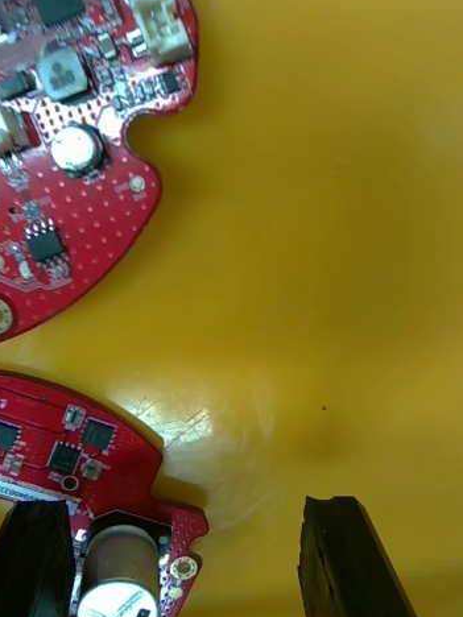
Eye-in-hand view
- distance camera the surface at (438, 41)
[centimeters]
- It's about 8.3 cm away.
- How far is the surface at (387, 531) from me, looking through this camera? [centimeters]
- 13.0 cm or so.
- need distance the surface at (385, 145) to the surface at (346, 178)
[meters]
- About 0.008 m.
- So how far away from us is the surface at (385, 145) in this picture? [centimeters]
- Looks like 8.9 cm.
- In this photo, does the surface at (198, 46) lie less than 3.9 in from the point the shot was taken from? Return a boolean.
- True
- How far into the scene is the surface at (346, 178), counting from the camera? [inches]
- Somewhere near 3.6 in.
